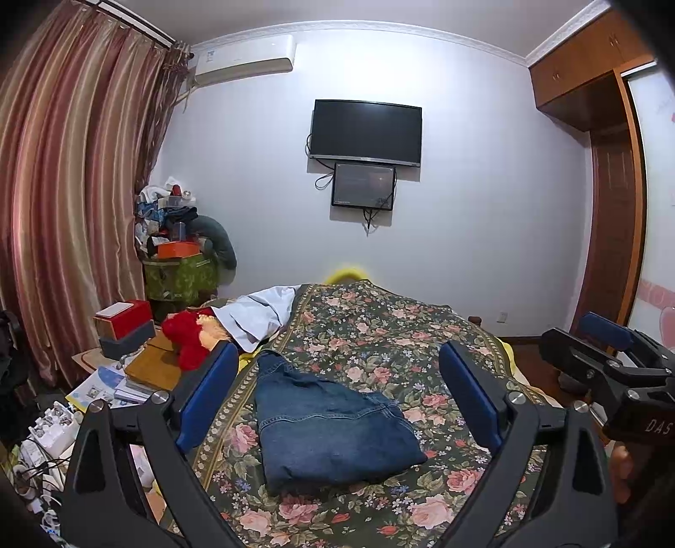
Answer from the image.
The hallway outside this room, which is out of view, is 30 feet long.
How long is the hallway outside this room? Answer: 30 feet
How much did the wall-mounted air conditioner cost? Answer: I can't tell its price from the photo.
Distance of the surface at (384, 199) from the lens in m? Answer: About 1.63 m.
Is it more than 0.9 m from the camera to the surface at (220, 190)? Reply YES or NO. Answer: YES.
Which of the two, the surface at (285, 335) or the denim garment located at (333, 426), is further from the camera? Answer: The surface at (285, 335).
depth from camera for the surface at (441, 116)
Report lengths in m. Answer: About 1.52 m.
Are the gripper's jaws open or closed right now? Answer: The gripper is open, with its jaws spread well apart.
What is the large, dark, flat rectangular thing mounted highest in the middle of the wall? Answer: It looks like a flat-screen television.
